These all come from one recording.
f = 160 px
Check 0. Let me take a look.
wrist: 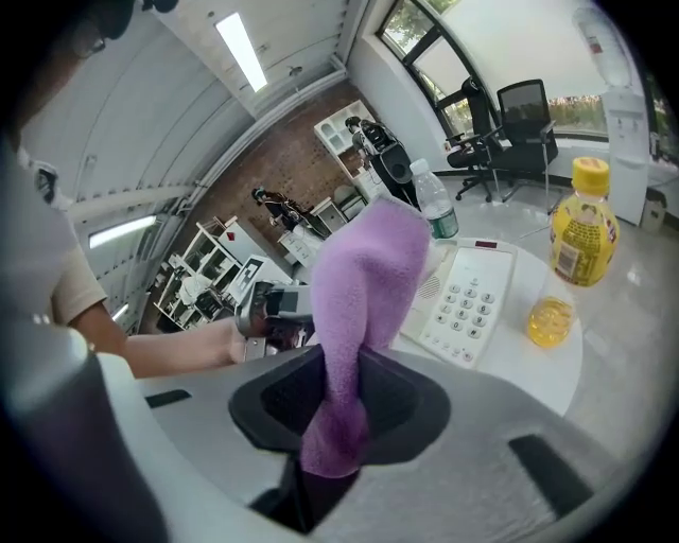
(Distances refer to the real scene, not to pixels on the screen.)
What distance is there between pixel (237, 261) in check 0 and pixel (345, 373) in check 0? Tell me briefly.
Straight line: 329 cm.

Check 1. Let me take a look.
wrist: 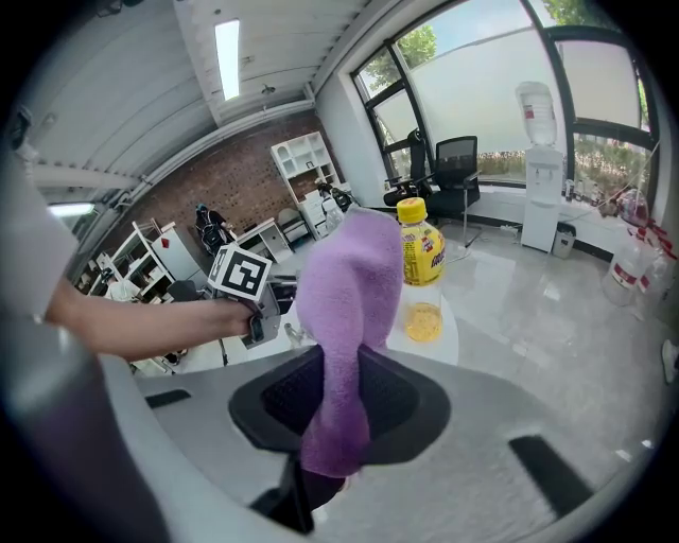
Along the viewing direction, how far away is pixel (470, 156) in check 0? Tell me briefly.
Close to 111 cm.

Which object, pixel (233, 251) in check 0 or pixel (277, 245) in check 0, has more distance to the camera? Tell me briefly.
Pixel (277, 245) in check 0 sits farther back.

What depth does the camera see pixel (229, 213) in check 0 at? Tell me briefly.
About 288 cm.

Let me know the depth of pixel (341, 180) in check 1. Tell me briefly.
Somewhere near 328 cm.

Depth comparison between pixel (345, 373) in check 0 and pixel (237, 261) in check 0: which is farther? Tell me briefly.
Pixel (237, 261) in check 0 is further away.

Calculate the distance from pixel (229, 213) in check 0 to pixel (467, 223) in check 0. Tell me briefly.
Roughly 396 cm.

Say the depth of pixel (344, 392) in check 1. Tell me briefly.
Pixel (344, 392) in check 1 sits about 8 cm away.

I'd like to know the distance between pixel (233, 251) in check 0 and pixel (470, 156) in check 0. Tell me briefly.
It comes to 368 cm.

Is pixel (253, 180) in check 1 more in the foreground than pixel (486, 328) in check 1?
No.

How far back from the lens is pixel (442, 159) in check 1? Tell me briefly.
Roughly 132 cm from the viewpoint.

